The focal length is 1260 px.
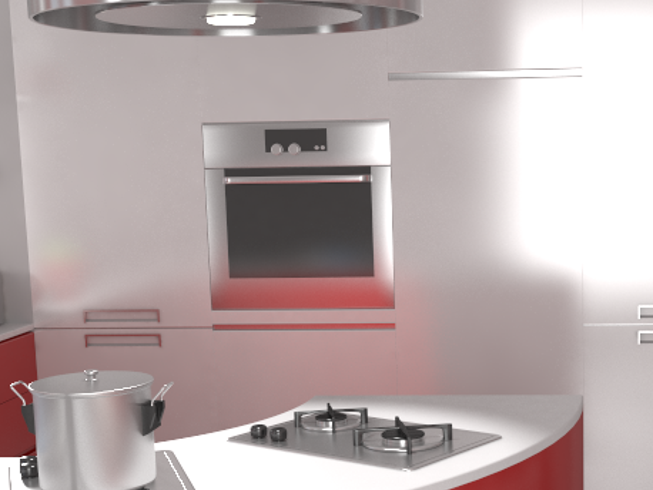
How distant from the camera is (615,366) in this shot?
12.9 ft

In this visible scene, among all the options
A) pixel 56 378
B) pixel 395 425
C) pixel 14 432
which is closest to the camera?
pixel 56 378

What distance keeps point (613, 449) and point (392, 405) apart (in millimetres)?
1470

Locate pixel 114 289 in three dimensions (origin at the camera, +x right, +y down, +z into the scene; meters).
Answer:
(-0.68, 0.15, 4.22)

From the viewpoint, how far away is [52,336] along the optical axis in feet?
14.0

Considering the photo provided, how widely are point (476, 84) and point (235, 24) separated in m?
1.84

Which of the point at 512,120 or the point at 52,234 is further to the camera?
the point at 52,234

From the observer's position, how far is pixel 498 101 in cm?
393

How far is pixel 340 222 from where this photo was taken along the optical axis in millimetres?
4058

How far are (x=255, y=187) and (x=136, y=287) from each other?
518mm

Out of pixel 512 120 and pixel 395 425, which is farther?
pixel 512 120

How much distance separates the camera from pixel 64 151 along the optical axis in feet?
13.8

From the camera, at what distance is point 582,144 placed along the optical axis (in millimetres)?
3888

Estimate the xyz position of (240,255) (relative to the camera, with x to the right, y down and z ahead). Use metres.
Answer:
(-0.27, 0.04, 4.13)

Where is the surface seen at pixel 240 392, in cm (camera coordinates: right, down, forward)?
(-28, 48, 417)

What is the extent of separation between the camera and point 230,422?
13.7 feet

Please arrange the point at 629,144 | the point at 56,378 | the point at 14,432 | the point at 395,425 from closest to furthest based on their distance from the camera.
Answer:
the point at 56,378
the point at 395,425
the point at 629,144
the point at 14,432

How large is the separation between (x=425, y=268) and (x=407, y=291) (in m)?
0.09

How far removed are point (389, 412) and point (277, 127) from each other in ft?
5.28

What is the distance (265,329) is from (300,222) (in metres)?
0.37

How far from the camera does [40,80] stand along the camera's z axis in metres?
4.20

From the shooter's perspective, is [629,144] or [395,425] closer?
[395,425]

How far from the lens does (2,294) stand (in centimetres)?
428
